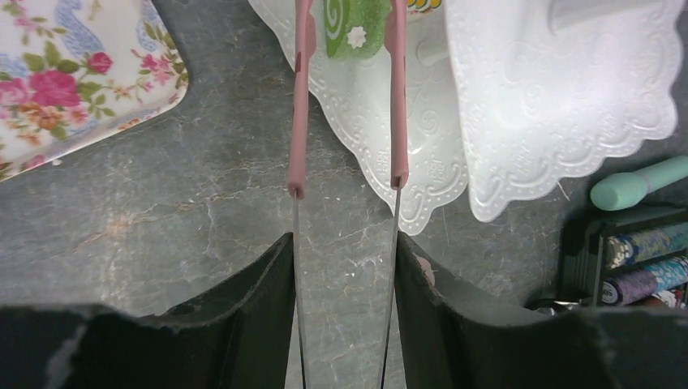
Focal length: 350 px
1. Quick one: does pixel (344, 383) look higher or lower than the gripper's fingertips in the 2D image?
Pixel (344, 383) is lower in the 2D image.
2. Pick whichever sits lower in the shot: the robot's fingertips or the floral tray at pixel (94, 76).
In the shot, the robot's fingertips appear lower than the floral tray at pixel (94, 76).
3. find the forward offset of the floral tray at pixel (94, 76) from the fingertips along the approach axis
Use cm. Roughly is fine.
12 cm more.
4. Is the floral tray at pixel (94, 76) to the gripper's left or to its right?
Left for the floral tray at pixel (94, 76).
